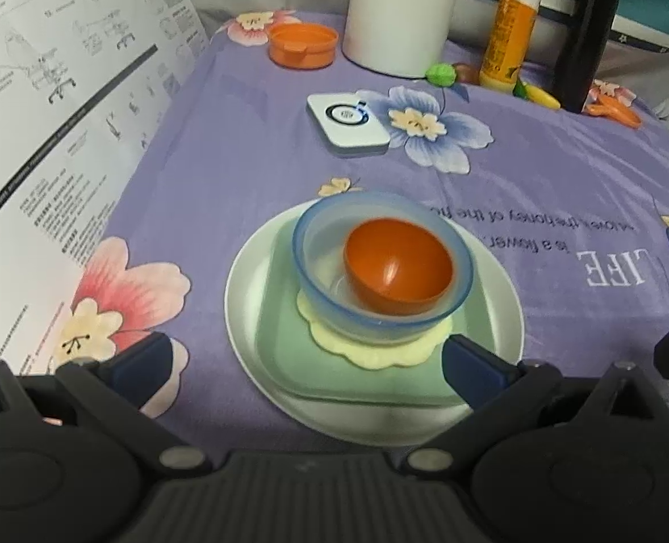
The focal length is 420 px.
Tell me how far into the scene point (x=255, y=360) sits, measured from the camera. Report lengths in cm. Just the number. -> 21.6
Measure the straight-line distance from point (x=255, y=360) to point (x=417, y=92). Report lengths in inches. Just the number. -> 15.7
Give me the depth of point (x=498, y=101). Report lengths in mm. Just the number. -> 494
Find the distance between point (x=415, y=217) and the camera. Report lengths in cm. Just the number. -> 25.5
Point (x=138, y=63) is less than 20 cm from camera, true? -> no
